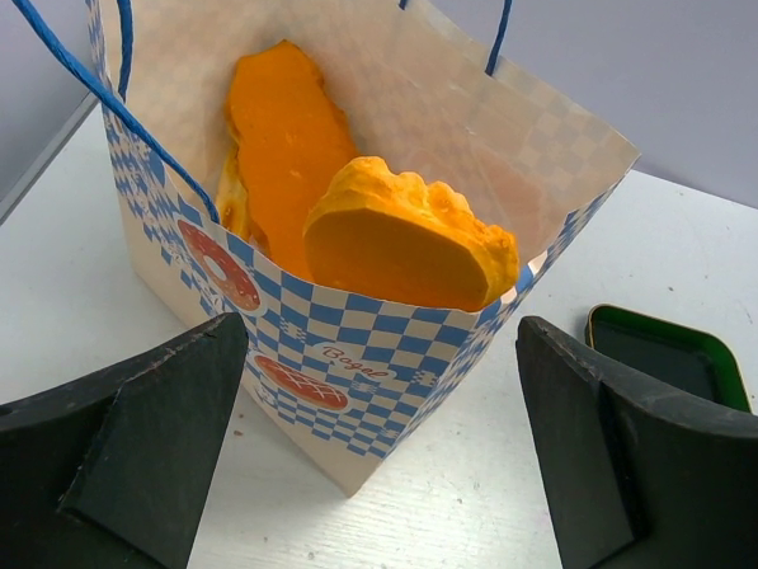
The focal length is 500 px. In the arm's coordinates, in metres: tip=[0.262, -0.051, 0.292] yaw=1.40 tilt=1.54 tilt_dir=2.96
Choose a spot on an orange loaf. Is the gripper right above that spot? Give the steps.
Orange loaf: at (390, 236)
Going straight down, the gripper lands at: (282, 515)
Offset right in the picture ≈ -0.001 m
Offset up in the picture ≈ 0.023 m
Picture right, in the arm's axes = (cos(yaw), sin(yaw)) = (cos(1.40), sin(1.40)) = (0.170, 0.985)
Picture up, in the arm's axes = (-sin(yaw), cos(yaw)) = (-0.985, 0.170)
Move = offset right × picture right + offset up × picture up = -0.001 × (0.170, 0.985) + 0.023 × (-0.985, 0.170) = (-0.023, 0.003) m
Goal = tip + move = (0.262, -0.051) + (-0.023, 0.003) = (0.239, -0.048) m
Length of the move = √((-0.023)² + 0.003²) = 0.023 m
Lined up (within 0.02 m)? 0.023 ≥ 0.02, so no
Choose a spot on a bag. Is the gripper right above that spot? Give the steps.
Bag: at (348, 370)
Going straight down, the gripper lands at: (282, 515)
Offset right in the picture ≈ 0.004 m
Offset up in the picture ≈ 0.019 m
Picture right, in the arm's axes = (cos(yaw), sin(yaw)) = (cos(1.40), sin(1.40)) = (0.170, 0.985)
Picture up, in the arm's axes = (-sin(yaw), cos(yaw)) = (-0.985, 0.170)
Move = offset right × picture right + offset up × picture up = 0.004 × (0.170, 0.985) + 0.019 × (-0.985, 0.170) = (-0.018, 0.007) m
Goal = tip + move = (0.262, -0.051) + (-0.018, 0.007) = (0.244, -0.044) m
Length of the move = √((-0.018)² + 0.007²) = 0.019 m
Lined up (within 0.02 m)? 0.019 < 0.02, so yes
